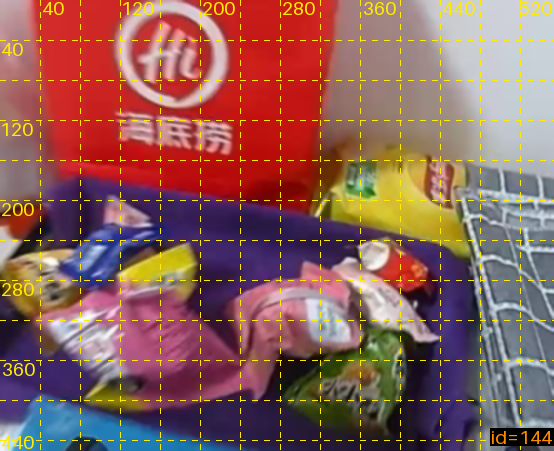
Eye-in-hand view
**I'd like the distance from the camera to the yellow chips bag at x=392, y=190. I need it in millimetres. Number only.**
420

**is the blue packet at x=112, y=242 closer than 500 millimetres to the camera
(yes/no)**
Yes.

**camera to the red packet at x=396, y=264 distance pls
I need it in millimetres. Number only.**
342

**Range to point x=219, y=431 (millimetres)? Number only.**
285

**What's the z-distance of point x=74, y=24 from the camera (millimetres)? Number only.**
334

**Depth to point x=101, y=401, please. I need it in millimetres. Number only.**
283

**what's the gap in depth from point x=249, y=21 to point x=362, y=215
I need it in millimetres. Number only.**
93

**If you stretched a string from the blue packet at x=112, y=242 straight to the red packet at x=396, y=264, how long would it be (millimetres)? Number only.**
192

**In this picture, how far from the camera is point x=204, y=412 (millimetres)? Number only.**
295

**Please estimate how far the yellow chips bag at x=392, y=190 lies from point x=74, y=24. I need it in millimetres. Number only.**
290

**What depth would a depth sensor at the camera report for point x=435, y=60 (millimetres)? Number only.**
438

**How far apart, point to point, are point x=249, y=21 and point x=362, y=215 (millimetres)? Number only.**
182

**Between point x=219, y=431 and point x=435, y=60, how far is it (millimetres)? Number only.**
367

